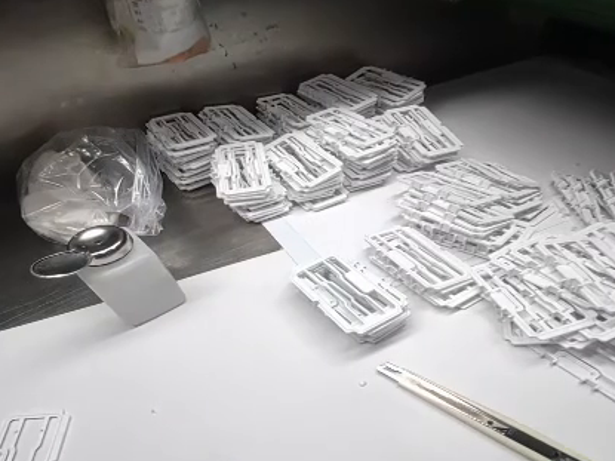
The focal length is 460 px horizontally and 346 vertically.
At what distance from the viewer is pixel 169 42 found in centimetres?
39.1

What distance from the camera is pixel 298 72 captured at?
0.55 m

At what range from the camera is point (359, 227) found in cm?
42.8

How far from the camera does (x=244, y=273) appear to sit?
0.39 meters

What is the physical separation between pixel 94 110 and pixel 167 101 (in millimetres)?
74

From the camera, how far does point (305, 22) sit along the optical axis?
1.643 ft

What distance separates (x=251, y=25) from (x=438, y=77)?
28.4 centimetres

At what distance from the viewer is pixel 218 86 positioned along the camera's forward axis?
50.9 cm

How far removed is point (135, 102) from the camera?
47.6 cm

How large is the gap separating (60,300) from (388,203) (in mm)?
314

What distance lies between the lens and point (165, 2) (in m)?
0.36

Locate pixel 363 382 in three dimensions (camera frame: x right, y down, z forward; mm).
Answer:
(37, 135, 301)

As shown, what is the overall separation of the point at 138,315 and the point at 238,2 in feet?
1.25

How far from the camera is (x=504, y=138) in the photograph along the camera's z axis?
64.0cm

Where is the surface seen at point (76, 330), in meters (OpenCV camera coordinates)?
(-0.180, 0.103, 0.346)

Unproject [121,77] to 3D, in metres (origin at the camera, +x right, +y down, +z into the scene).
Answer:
(-0.173, -0.184, 0.445)
